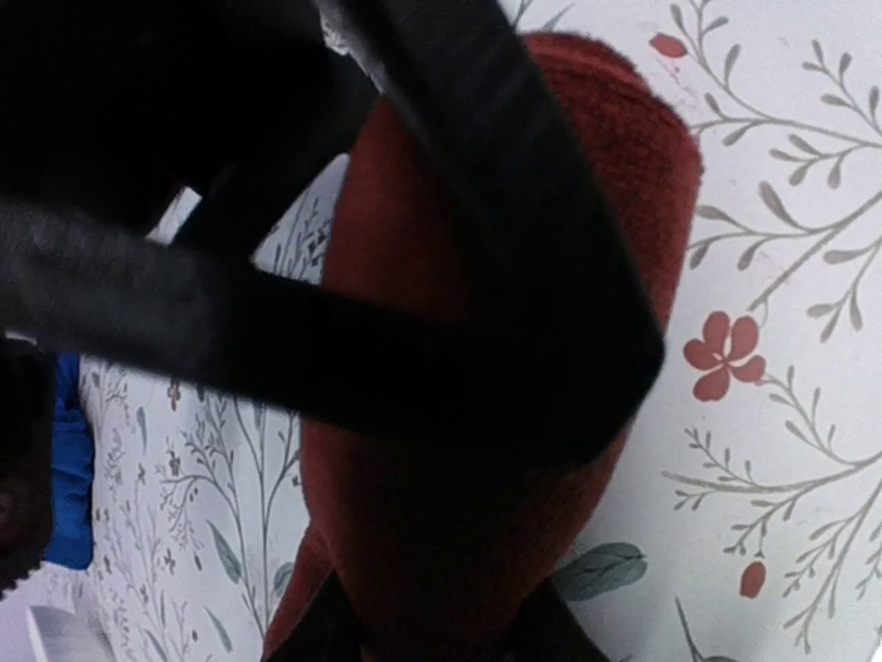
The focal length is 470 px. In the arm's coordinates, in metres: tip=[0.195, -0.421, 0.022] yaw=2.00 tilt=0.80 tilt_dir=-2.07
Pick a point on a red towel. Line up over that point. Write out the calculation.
Red towel: at (438, 541)
Where the gripper would land: (479, 539)
Offset right in the image ≈ 0.022 m (measured parallel to the ground, though from here the point appears left of the landing spot)
Offset up in the image ≈ 0.017 m
Image right, in the arm's axes = (cos(yaw), sin(yaw)) = (cos(2.00), sin(2.00)) = (-0.416, 0.909)
Image up, in the arm's axes = (-sin(yaw), cos(yaw)) = (-0.909, -0.416)
Move = offset right · image right + offset up · image up = 0.022 · (-0.416, 0.909) + 0.017 · (-0.909, -0.416) = (-0.025, 0.013) m
New position = tip + move = (0.195, -0.421) + (-0.025, 0.013) = (0.170, -0.408) m
Distance to move = √((-0.025)² + 0.013²) = 0.028 m
Lined up to begin with (within 0.02 m)? 0.028 ≥ 0.02, so no
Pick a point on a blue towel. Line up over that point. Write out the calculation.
Blue towel: at (69, 550)
Where the gripper would land: (479, 539)
Offset right in the image ≈ -0.351 m
Offset up in the image ≈ -0.100 m
Image right, in the arm's axes = (cos(yaw), sin(yaw)) = (cos(2.00), sin(2.00)) = (-0.416, 0.909)
Image up, in the arm's axes = (-sin(yaw), cos(yaw)) = (-0.909, -0.416)
Move = offset right · image right + offset up · image up = -0.351 · (-0.416, 0.909) + (-0.100) · (-0.909, -0.416) = (0.237, -0.277) m
New position = tip + move = (0.195, -0.421) + (0.237, -0.277) = (0.432, -0.698) m
Distance to move = √(0.237² + (-0.277)²) = 0.365 m
Lined up to begin with (within 0.02 m)? 0.365 ≥ 0.02, so no
